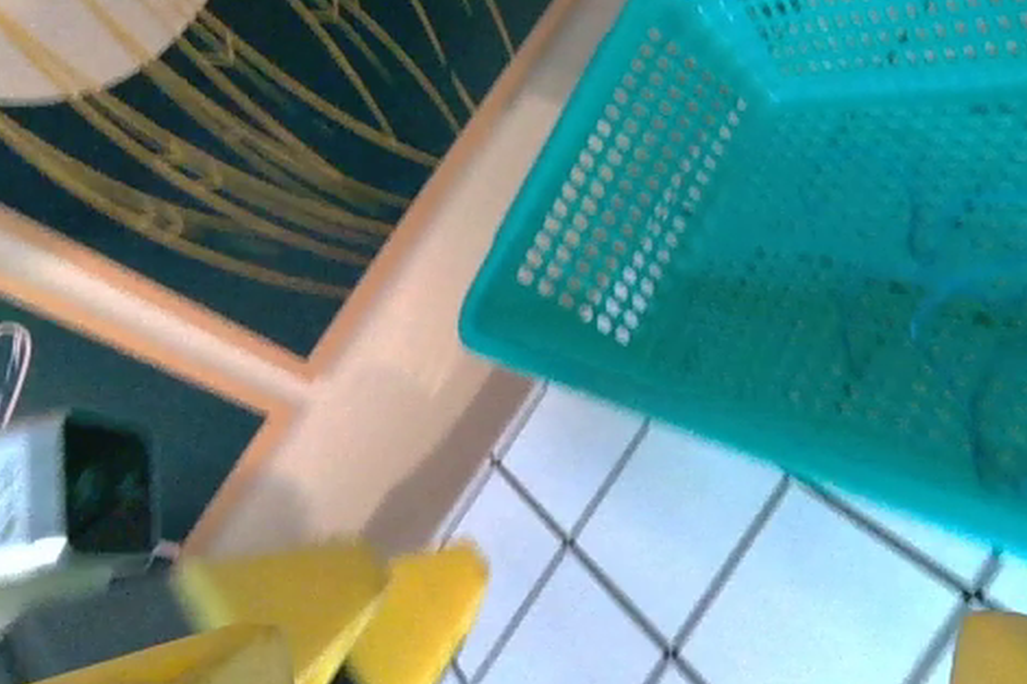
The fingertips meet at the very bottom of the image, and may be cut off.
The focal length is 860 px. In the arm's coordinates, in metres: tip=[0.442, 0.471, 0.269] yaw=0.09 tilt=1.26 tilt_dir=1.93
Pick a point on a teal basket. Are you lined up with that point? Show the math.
Teal basket: pixel (620, 229)
Spot straight below the gripper: below the picture
Gap right in the picture ≈ -0.146 m
Gap up in the picture ≈ 0.337 m
Picture right, in the arm's axes = (cos(yaw), sin(yaw)) = (cos(0.09), sin(0.09)) = (0.996, 0.090)
Picture up, in the arm's axes = (-sin(yaw), cos(yaw)) = (-0.090, 0.996)
Move = gap right * picture right + gap up * picture up = -0.146 * (0.996, 0.090) + 0.337 * (-0.090, 0.996) = (-0.176, 0.323) m
New position = tip + move = (0.442, 0.471) + (-0.176, 0.323) = (0.266, 0.794) m
Length of the move = sqrt((-0.176)^2 + 0.323^2) = 0.368 m
Lined up (within 0.02 m)? 0.368 >= 0.02, so no
